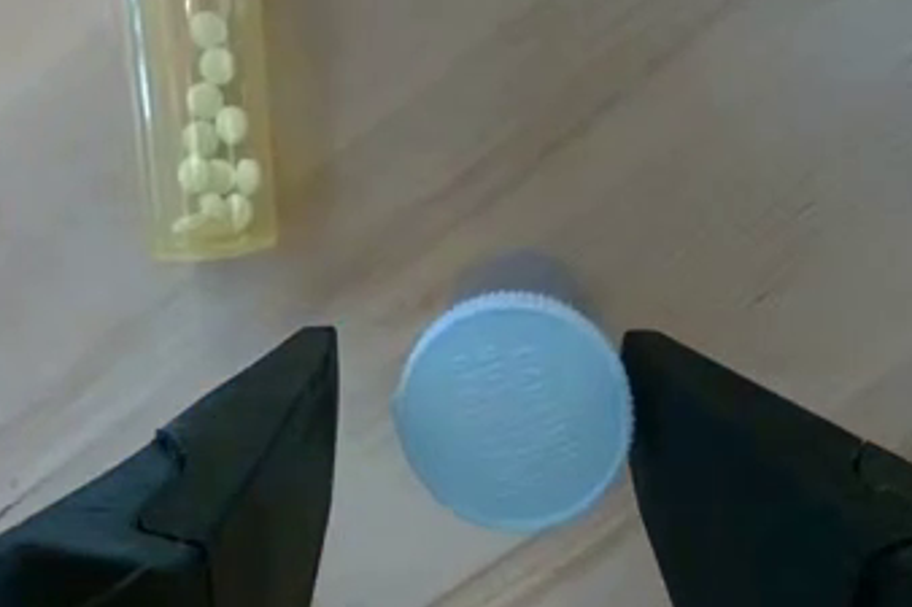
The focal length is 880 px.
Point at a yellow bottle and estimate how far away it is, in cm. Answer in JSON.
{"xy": [198, 63], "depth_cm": 15.6}
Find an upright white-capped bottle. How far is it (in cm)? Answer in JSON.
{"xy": [516, 411], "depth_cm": 9.8}
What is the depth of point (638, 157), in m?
0.152
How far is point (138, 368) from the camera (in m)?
0.168
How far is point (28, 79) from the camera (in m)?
0.165
